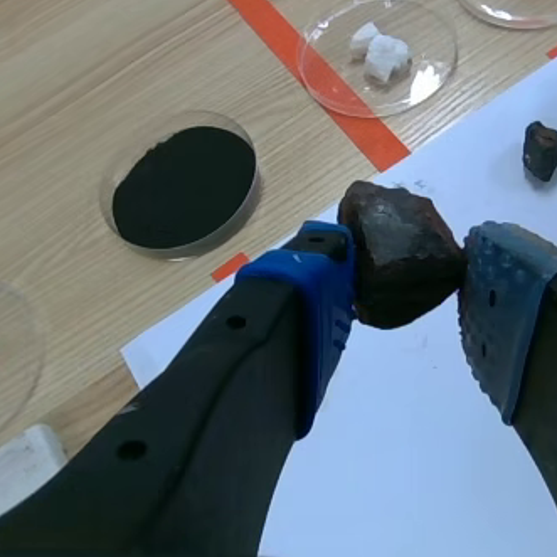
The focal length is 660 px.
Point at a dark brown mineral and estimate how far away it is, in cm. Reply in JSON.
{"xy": [411, 263], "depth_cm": 13.5}
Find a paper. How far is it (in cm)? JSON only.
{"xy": [416, 520], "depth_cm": 26.8}
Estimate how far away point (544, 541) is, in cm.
25.7
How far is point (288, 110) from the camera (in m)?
0.377
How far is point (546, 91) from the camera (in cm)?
35.3
